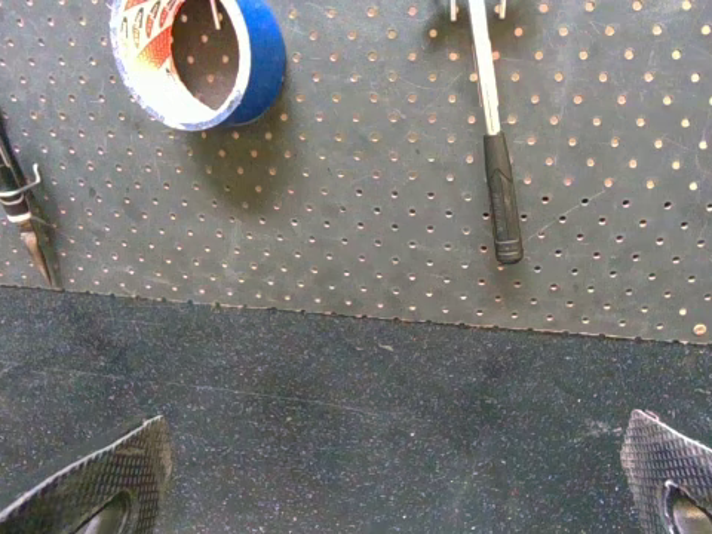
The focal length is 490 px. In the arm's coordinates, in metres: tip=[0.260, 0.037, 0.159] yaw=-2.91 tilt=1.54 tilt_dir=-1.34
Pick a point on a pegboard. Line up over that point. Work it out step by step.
Pegboard: pixel (689, 125)
Spot straight below the gripper: below the image
Offset right in the image ≈ 0.167 m
Offset up in the image ≈ 0.224 m
Image right, in the arm's axes = (cos(yaw), sin(yaw)) = (cos(-2.91), sin(-2.91)) = (-0.973, -0.230)
Image up, in the arm's axes = (-sin(yaw), cos(yaw)) = (0.230, -0.973)
Move = offset right × image right + offset up × image up = 0.167 × (-0.973, -0.230) + 0.224 × (0.230, -0.973) = (-0.111, -0.256) m
Goal = tip + move = (0.260, 0.037) + (-0.111, -0.256) = (0.149, -0.219) m
Length of the move = √((-0.111)² + (-0.256)²) = 0.279 m
Lined up already (within 0.02 m)? 0.279 ≥ 0.02, so no
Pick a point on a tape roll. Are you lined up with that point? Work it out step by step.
Tape roll: pixel (168, 42)
Spot straight below the gripper: below the image
Offset right in the image ≈ -0.155 m
Offset up in the image ≈ 0.274 m
Image right, in the arm's axes = (cos(yaw), sin(yaw)) = (cos(-2.91), sin(-2.91)) = (-0.973, -0.230)
Image up, in the arm's axes = (-sin(yaw), cos(yaw)) = (0.230, -0.973)
Move = offset right × image right + offset up × image up = -0.155 × (-0.973, -0.230) + 0.274 × (0.230, -0.973) = (0.214, -0.231) m
Goal = tip + move = (0.260, 0.037) + (0.214, -0.231) = (0.474, -0.194) m
Length of the move = √(0.214² + (-0.231)²) = 0.315 m
Lined up (within 0.02 m)? 0.315 ≥ 0.02, so no
